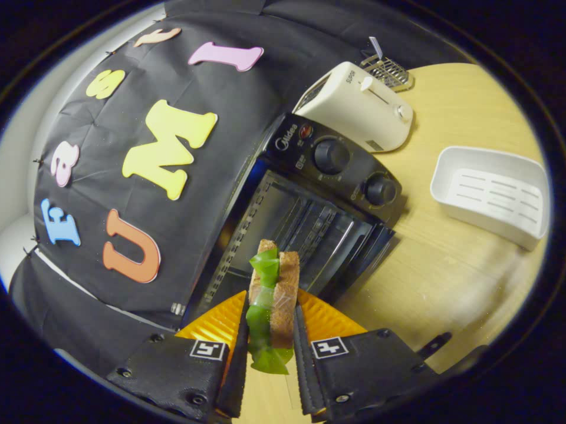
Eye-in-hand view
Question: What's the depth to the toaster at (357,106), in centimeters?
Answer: Approximately 21.5 cm.

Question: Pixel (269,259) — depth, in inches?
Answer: Approximately 4.8 in.

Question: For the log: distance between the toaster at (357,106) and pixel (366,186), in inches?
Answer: Approximately 5.7 in.

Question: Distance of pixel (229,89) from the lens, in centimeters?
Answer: Approximately 49.7 cm.

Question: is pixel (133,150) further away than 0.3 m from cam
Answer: Yep.

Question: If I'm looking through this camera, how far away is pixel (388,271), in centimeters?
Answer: Approximately 20.6 cm.

